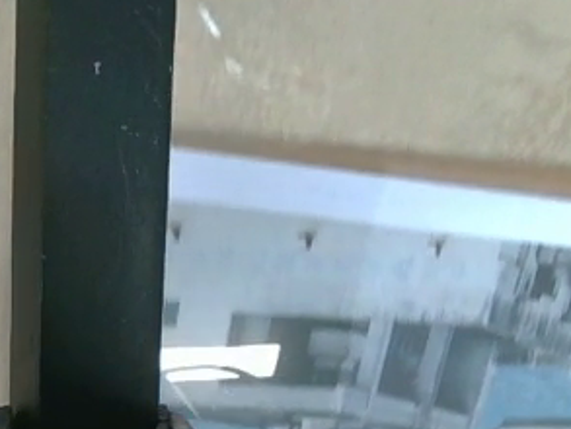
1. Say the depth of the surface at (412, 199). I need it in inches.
10.5 inches
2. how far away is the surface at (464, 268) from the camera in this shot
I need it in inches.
10.9 inches
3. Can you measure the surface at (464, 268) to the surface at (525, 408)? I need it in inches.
2.2 inches
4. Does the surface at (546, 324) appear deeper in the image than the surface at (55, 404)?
yes
